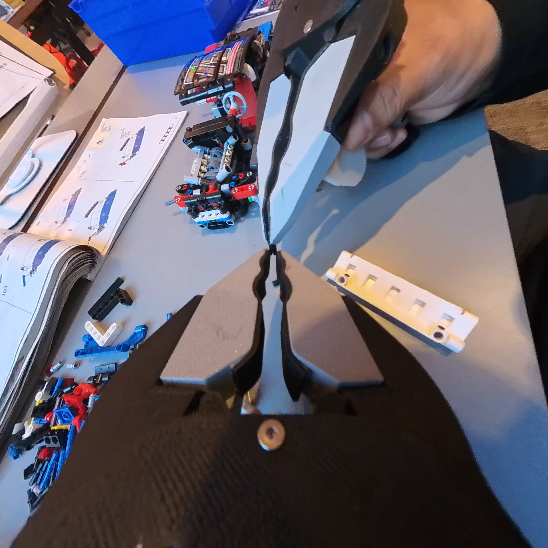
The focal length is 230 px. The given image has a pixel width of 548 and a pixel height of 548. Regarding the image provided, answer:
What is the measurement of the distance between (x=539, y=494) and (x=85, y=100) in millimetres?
815

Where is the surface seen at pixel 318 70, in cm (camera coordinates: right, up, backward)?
(2.2, 10.2, -11.5)

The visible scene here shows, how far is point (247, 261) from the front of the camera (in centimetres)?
11.8

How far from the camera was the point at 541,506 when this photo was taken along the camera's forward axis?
105 millimetres

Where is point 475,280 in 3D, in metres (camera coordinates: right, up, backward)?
(0.129, -0.004, -0.147)

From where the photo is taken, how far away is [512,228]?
0.228 metres

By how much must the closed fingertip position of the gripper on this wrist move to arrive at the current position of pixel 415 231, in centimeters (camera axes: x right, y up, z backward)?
(10.6, 1.6, -1.8)

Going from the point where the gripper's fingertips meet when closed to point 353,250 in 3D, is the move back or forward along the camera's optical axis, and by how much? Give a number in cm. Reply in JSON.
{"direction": "forward", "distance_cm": 2.8}

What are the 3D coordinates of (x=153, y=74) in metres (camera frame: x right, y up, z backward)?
(-0.228, 0.380, -0.437)

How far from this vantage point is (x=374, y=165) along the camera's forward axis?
20.4 cm

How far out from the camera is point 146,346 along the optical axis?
0.074m

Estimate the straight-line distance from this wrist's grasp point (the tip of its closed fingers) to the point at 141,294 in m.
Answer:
0.160

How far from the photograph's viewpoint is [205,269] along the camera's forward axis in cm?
21.9

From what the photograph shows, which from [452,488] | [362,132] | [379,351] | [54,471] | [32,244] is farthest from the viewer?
[32,244]

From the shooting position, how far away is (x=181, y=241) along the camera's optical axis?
24.4cm

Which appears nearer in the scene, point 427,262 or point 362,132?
point 362,132

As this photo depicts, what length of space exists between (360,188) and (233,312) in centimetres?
17.0

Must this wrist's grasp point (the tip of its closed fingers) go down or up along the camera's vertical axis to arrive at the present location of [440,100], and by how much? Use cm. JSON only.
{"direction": "up", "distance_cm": 9.7}

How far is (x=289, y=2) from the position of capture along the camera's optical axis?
0.135m

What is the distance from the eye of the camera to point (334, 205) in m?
0.201

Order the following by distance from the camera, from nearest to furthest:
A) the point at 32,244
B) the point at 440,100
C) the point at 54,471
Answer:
the point at 440,100
the point at 54,471
the point at 32,244

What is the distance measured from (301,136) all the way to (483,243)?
0.458 ft

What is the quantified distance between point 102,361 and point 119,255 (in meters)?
0.117

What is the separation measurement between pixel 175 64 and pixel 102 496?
1.937 ft

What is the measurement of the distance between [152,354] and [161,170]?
309mm

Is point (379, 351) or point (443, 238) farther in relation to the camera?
point (443, 238)

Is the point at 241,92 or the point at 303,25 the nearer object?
the point at 303,25
